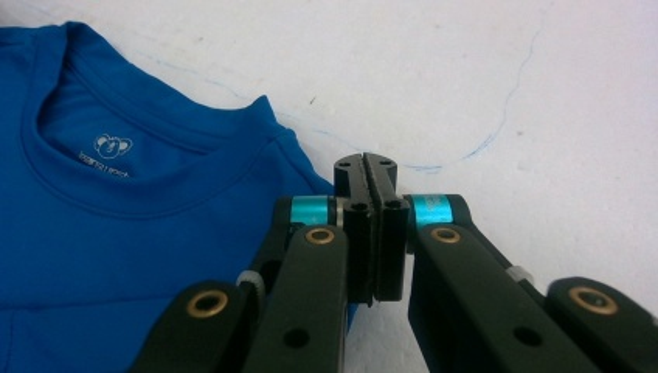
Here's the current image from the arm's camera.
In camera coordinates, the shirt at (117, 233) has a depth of 5 in.
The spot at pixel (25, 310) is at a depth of 5 in.
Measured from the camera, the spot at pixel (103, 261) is 5 in away.
